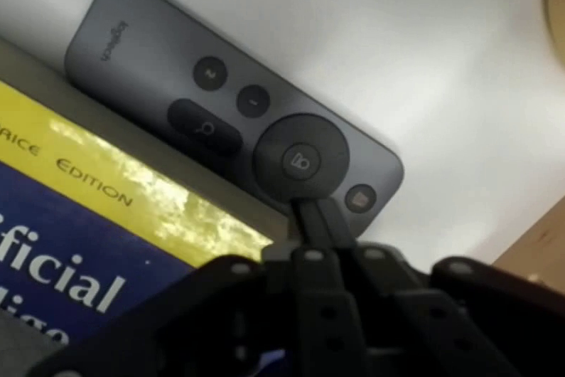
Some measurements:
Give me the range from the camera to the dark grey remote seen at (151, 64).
19.7 centimeters.
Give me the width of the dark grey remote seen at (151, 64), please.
4.5 centimeters.
